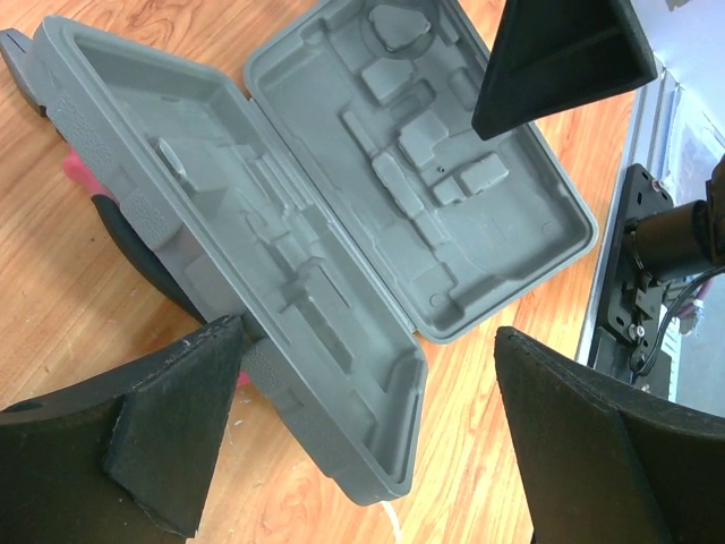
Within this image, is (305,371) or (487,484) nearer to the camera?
(305,371)

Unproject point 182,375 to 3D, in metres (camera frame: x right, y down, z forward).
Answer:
(-0.044, 0.023, 0.104)

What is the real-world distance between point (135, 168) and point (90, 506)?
0.349ft

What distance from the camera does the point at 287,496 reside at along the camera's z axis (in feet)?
0.724

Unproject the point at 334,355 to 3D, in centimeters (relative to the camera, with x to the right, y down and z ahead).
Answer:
(-1.7, 3.8, 21.4)

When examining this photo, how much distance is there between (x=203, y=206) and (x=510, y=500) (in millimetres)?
262

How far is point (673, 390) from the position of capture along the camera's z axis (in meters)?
0.406

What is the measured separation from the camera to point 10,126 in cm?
19.9

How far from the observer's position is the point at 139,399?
8.5 cm

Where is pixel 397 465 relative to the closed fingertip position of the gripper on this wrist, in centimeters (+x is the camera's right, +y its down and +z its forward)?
(1.1, 5.3, 1.8)

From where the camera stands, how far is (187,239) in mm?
147

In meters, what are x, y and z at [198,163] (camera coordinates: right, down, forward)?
(-0.070, -0.046, 0.181)

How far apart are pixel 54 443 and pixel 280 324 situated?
3.74 inches

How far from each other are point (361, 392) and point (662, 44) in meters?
0.621

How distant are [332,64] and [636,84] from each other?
158 mm

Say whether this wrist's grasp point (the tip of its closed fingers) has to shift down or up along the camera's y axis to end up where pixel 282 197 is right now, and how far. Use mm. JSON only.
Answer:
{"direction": "up", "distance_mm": 60}

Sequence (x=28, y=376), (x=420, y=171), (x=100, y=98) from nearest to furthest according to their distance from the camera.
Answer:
(x=100, y=98) < (x=28, y=376) < (x=420, y=171)

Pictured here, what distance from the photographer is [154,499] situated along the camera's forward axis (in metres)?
0.092

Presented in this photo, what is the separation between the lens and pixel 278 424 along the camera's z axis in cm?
22.7

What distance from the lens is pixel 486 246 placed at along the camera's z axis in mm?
266

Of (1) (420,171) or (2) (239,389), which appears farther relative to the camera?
(1) (420,171)

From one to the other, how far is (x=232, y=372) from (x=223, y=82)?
16.3cm

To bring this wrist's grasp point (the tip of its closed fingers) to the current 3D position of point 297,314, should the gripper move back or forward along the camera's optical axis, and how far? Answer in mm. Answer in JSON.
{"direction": "forward", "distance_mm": 55}

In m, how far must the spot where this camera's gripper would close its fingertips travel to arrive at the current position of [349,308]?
0.093

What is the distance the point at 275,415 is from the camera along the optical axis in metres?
0.227

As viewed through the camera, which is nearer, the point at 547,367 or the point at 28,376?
the point at 547,367

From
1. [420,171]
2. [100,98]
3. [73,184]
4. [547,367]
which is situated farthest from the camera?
[420,171]
